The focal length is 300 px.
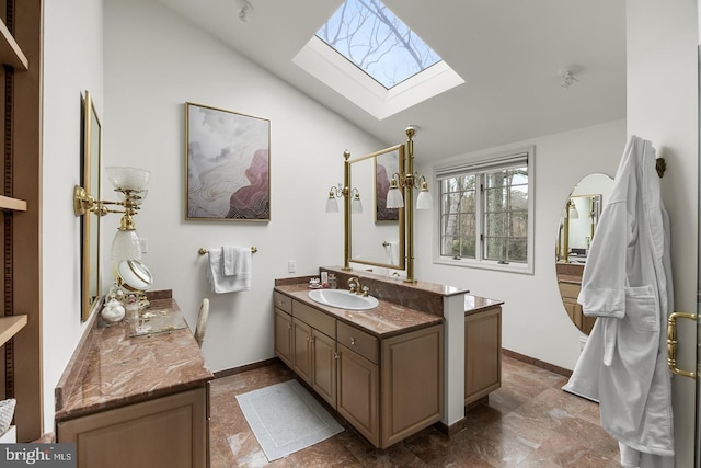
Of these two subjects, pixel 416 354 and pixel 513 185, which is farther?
pixel 513 185

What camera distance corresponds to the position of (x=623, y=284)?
113 cm

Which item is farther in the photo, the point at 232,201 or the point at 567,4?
the point at 232,201

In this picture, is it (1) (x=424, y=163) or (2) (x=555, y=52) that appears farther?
(1) (x=424, y=163)

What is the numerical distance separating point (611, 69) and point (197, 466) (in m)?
3.18

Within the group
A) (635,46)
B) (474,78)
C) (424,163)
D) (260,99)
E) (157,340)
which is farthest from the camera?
(424,163)

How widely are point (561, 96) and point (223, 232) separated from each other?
3.02 meters

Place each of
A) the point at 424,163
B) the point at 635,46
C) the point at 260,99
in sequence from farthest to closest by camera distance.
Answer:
the point at 424,163 → the point at 260,99 → the point at 635,46

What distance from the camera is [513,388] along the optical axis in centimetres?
259

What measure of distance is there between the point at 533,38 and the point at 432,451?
2.68 m

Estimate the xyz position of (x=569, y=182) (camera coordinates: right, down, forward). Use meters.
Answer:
(1.98, -0.47, 2.73)

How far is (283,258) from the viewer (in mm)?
3078

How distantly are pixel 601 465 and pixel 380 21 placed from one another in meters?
3.48

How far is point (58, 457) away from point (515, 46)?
2.89 metres

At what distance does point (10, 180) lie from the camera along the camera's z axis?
73 centimetres

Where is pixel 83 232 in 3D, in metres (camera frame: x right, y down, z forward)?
(-1.20, 0.00, 1.36)

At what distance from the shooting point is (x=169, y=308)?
2.25 m

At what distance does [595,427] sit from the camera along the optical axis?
2.06 meters

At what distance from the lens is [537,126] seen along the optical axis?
9.11 feet

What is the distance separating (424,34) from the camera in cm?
213

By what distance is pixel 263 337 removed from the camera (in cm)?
298

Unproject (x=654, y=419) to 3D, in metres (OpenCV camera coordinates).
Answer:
(1.07, 0.65, 1.06)

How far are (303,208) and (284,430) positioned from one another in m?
1.97
